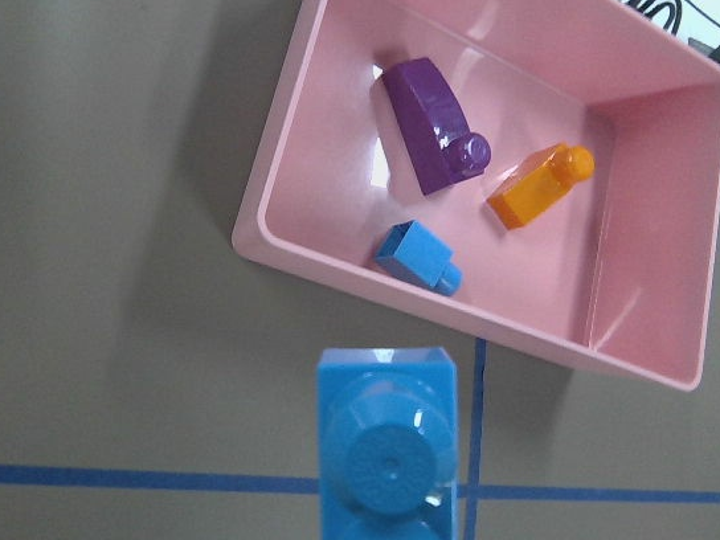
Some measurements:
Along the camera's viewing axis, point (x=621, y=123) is 0.55 meters out.
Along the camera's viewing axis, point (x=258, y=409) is 0.39 meters out.
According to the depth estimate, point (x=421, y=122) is 0.43 meters from the camera.
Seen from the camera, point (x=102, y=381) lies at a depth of 0.35 meters.
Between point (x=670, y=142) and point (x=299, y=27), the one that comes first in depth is point (x=299, y=27).
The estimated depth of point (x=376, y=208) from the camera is 0.44 meters.
